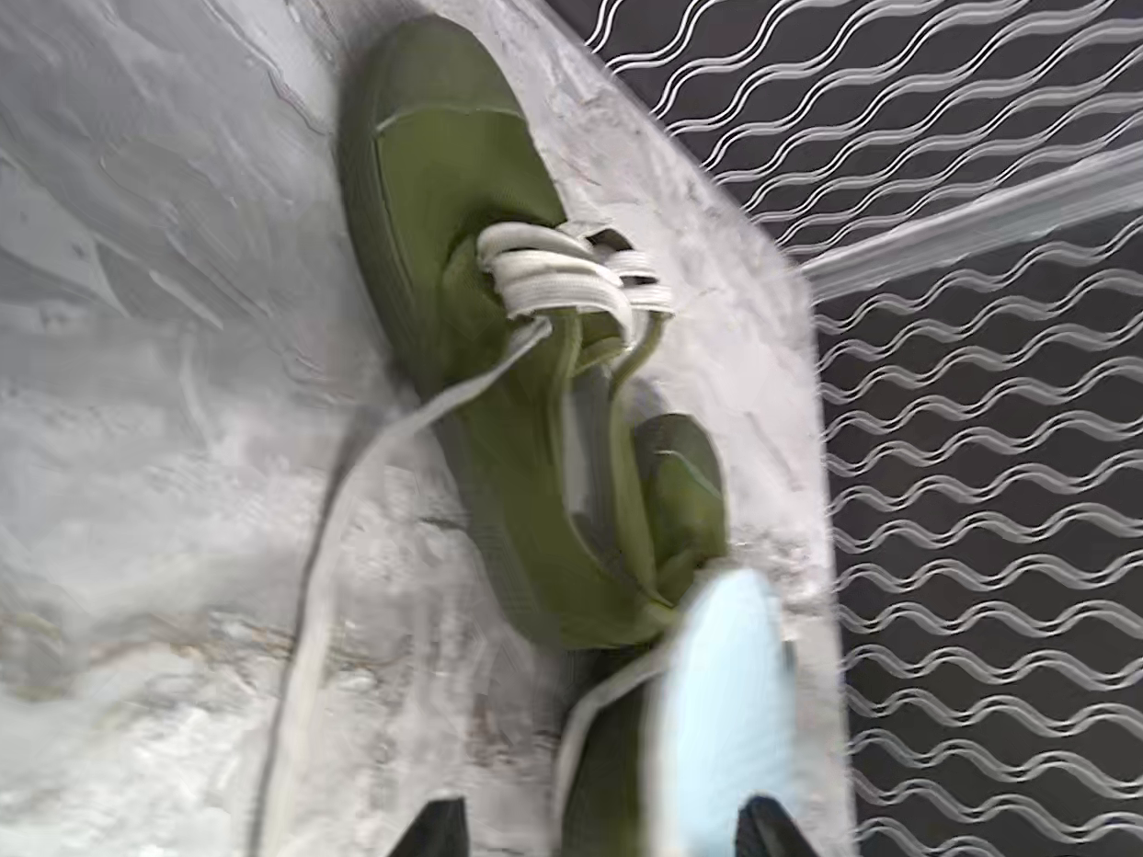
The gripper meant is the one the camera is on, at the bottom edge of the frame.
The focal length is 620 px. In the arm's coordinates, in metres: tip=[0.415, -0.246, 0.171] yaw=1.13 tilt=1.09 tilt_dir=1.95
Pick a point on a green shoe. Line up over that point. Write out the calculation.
Green shoe: at (592, 537)
Where the gripper would land: (194, 746)
Gap right in the picture ≈ 0.129 m
Gap up in the picture ≈ 0.072 m
Picture right, in the arm's axes = (cos(yaw), sin(yaw)) = (cos(1.13), sin(1.13)) = (0.427, 0.904)
Picture up, in the arm's axes = (-sin(yaw), cos(yaw)) = (-0.904, 0.427)
Move = gap right * picture right + gap up * picture up = 0.129 * (0.427, 0.904) + 0.072 * (-0.904, 0.427) = (-0.010, 0.147) m
New position = tip + move = (0.415, -0.246) + (-0.010, 0.147) = (0.405, -0.099) m
Length of the move = sqrt((-0.010)^2 + 0.147^2) = 0.147 m
Lined up to begin with (within 0.02 m)? 0.147 >= 0.02, so no
